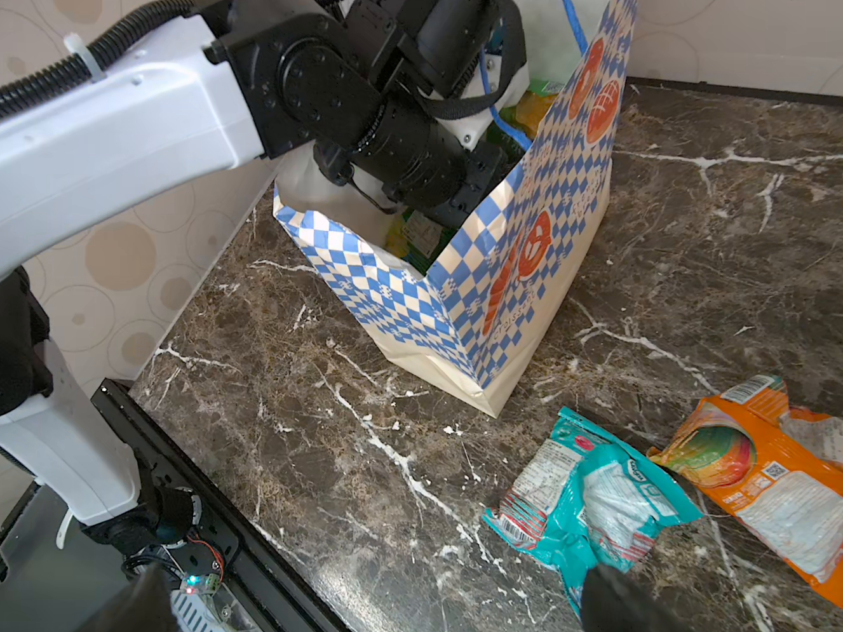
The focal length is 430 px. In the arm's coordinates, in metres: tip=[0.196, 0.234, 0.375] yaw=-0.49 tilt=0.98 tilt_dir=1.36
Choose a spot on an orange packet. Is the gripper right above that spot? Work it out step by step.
Orange packet: at (813, 477)
Spot straight below the gripper: (527, 582)
Gap right in the picture ≈ 0.212 m
Gap up in the picture ≈ 0.066 m
Picture right, in the arm's axes = (cos(yaw), sin(yaw)) = (cos(-0.49), sin(-0.49)) = (0.882, -0.471)
Picture up, in the arm's axes = (-sin(yaw), cos(yaw)) = (0.471, 0.882)
Move = gap right · picture right + gap up · picture up = 0.212 · (0.882, -0.471) + 0.066 · (0.471, 0.882) = (0.218, -0.042) m
Target = tip + move = (0.196, 0.234) + (0.218, -0.042) = (0.414, 0.192) m
Distance to move = √(0.218² + (-0.042)²) = 0.222 m
Lined up (within 0.02 m)? 0.222 ≥ 0.02, so no
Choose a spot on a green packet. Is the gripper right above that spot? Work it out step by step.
Green packet: at (589, 504)
Spot straight below the gripper: (527, 582)
Gap right in the picture ≈ 0.062 m
Gap up in the picture ≈ 0.057 m
Picture right, in the arm's axes = (cos(yaw), sin(yaw)) = (cos(-0.49), sin(-0.49)) = (0.882, -0.471)
Picture up, in the arm's axes = (-sin(yaw), cos(yaw)) = (0.471, 0.882)
Move = gap right · picture right + gap up · picture up = 0.062 · (0.882, -0.471) + 0.057 · (0.471, 0.882) = (0.082, 0.021) m
Target = tip + move = (0.196, 0.234) + (0.082, 0.021) = (0.278, 0.255) m
Distance to move = √(0.082² + 0.021²) = 0.085 m
Lined up (within 0.02 m)? 0.085 ≥ 0.02, so no
